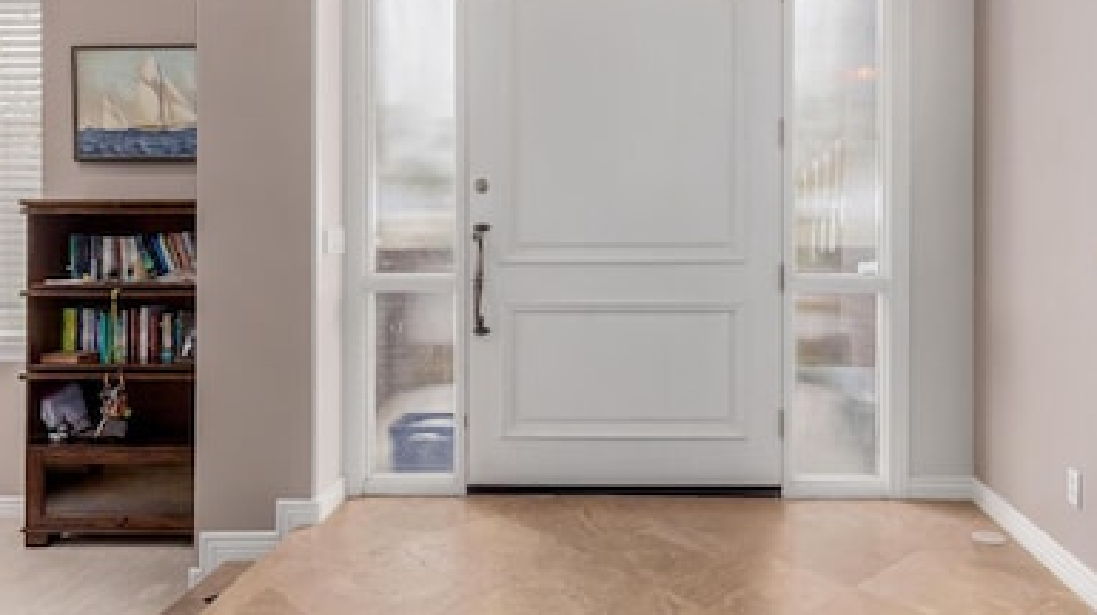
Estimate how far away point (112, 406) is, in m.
3.48
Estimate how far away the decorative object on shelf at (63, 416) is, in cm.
346.7
